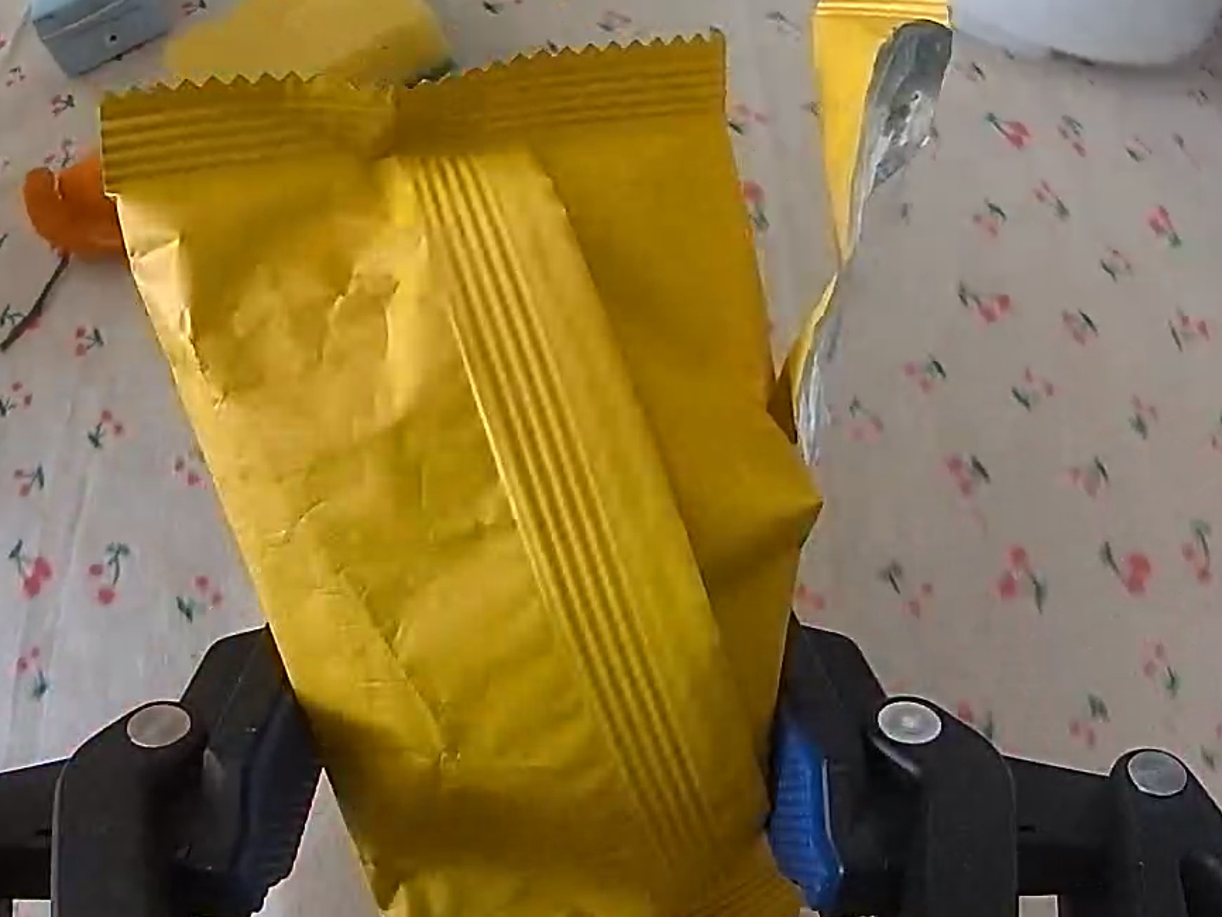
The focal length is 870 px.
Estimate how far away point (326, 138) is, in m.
0.087
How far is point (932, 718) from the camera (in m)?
0.076
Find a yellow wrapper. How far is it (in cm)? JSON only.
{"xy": [487, 474], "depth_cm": 8.0}
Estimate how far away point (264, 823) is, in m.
0.070
